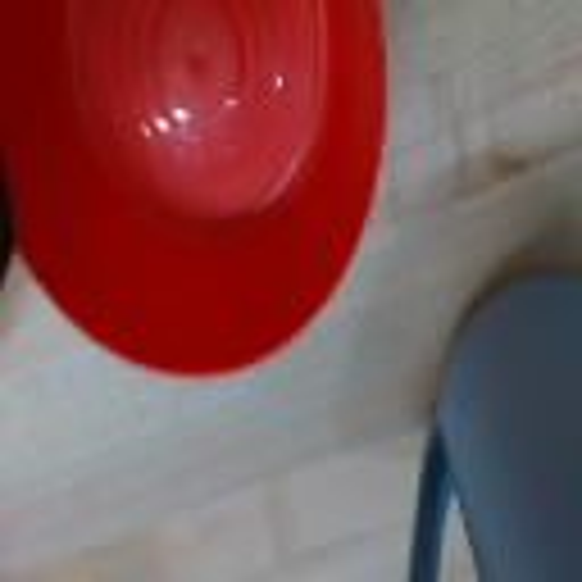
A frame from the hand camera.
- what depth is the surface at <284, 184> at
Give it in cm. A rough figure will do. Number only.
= 19
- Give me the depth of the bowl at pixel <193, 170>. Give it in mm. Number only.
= 189
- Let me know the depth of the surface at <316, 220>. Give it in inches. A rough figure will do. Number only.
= 7
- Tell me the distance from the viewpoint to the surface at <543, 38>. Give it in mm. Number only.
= 186
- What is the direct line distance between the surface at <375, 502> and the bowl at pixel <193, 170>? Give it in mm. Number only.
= 125
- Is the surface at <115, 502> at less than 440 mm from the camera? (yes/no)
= yes
